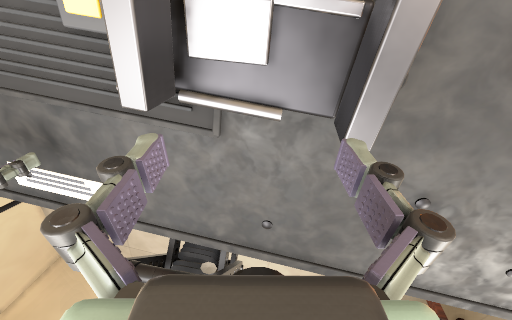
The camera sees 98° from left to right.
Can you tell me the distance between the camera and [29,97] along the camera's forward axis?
351mm

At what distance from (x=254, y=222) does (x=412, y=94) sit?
315 millimetres

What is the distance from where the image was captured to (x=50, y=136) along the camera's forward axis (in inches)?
15.73

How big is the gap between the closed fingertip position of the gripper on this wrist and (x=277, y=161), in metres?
0.209

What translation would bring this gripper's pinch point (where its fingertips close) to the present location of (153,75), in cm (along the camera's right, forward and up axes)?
(-9.5, 7.2, 7.4)

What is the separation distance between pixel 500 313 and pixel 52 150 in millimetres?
899

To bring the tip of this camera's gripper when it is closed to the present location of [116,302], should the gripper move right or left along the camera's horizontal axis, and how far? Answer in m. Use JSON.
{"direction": "left", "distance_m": 0.027}

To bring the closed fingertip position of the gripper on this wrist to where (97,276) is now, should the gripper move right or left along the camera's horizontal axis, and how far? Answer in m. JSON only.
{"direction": "left", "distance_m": 0.047}

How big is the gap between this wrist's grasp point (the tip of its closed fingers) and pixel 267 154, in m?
0.203

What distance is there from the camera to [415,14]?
15.1 cm

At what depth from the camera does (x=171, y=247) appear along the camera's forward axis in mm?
765

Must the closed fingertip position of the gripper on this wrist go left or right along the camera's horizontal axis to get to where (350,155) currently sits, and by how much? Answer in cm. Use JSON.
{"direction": "right", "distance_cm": 5.4}

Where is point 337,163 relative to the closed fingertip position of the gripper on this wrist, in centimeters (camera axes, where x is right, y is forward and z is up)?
(5.3, 0.1, -0.8)

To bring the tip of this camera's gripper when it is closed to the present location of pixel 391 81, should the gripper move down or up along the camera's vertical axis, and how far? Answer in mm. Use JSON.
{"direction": "up", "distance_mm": 55}

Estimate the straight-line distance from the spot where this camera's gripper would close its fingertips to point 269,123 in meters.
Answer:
0.183

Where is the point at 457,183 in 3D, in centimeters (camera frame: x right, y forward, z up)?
(28.3, 31.4, -3.3)

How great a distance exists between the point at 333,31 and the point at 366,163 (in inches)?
6.73

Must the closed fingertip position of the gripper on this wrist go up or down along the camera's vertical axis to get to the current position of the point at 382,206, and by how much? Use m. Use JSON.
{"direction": "down", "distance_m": 0.025}

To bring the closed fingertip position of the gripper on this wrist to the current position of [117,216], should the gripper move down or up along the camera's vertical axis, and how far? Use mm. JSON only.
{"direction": "down", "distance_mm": 28}

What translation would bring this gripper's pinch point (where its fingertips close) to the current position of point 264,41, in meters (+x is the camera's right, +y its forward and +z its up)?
(0.011, 0.086, 0.114)
